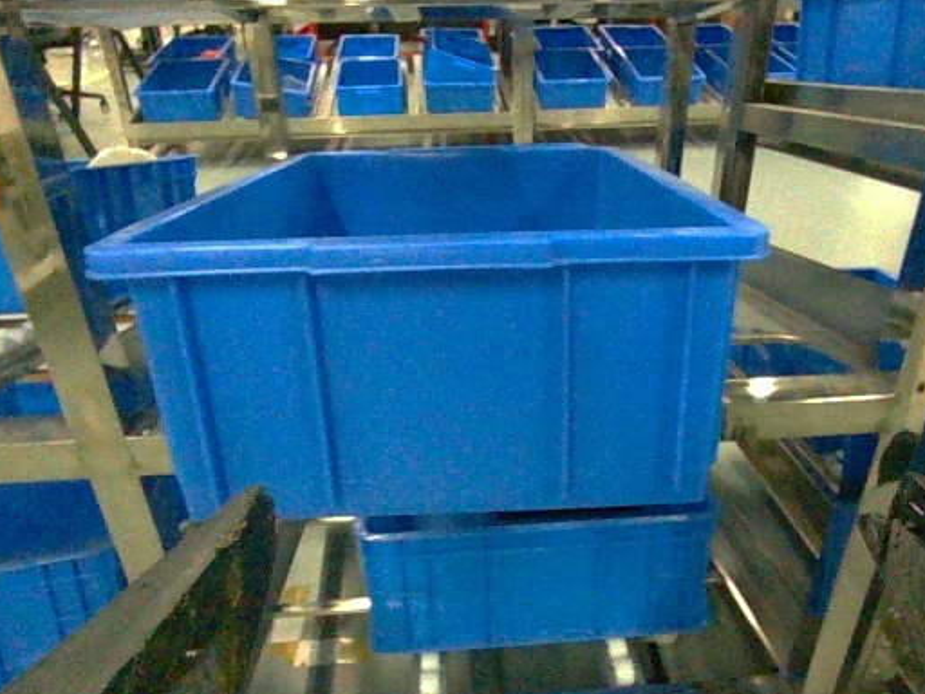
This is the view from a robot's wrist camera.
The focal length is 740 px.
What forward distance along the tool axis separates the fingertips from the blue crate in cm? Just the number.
26.2

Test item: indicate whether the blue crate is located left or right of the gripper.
left

